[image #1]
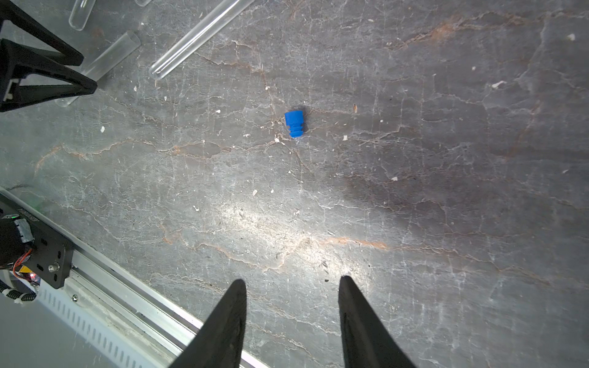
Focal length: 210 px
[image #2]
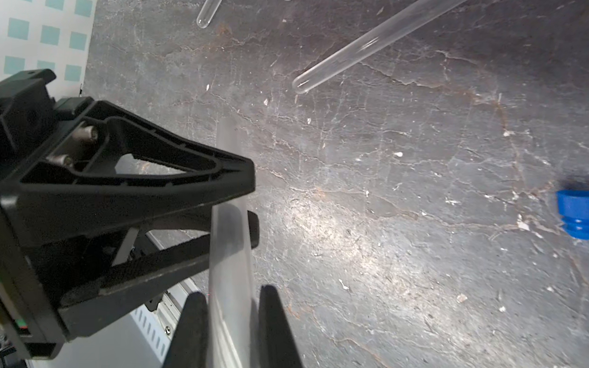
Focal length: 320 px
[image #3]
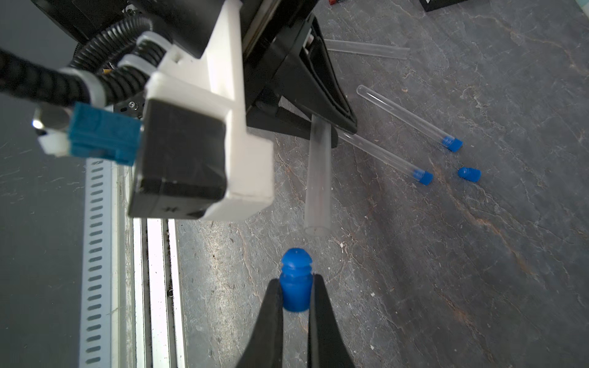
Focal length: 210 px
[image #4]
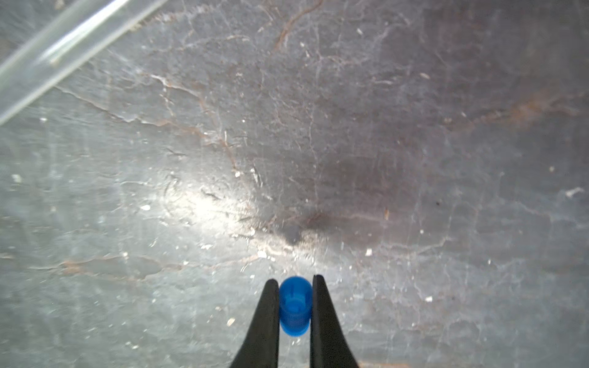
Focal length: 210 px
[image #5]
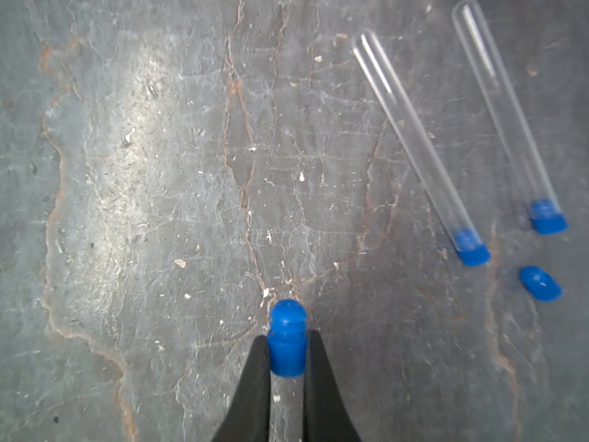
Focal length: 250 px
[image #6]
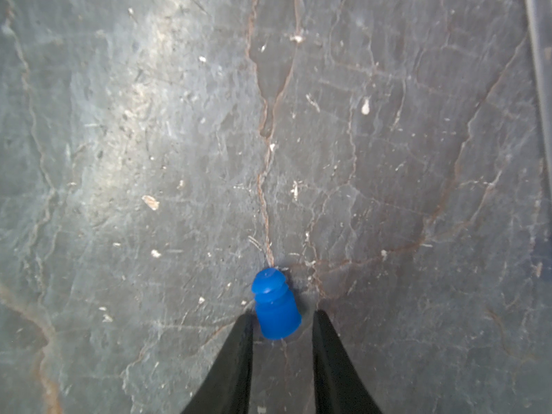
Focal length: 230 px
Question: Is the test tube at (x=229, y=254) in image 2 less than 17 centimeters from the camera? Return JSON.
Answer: {"answer": true}

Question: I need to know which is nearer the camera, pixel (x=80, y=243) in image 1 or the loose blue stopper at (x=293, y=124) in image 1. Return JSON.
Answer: {"answer": "loose blue stopper at (x=293, y=124) in image 1"}

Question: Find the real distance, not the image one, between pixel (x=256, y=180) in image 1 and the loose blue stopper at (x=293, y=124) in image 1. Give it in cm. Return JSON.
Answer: {"answer_cm": 6.6}

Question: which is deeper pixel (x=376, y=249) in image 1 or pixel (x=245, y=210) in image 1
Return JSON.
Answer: {"answer": "pixel (x=245, y=210) in image 1"}

